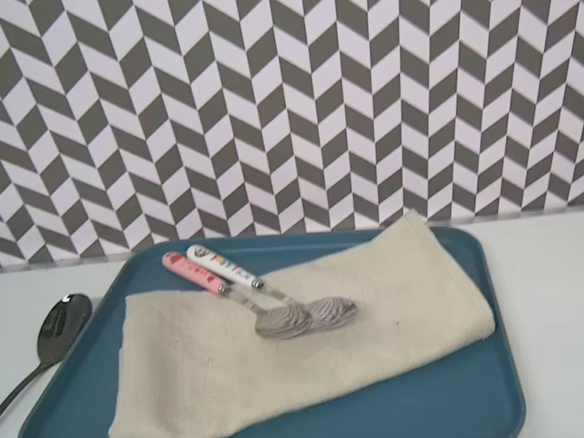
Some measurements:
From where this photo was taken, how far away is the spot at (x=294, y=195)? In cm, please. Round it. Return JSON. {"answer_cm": 48}
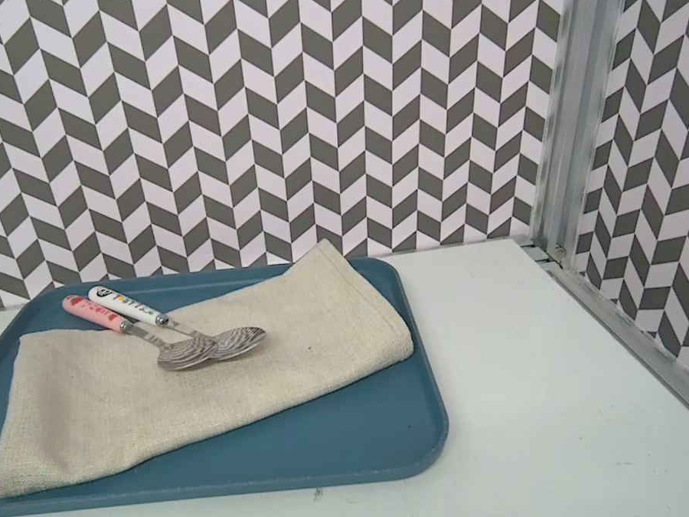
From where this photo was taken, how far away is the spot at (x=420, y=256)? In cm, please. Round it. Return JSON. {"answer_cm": 47}
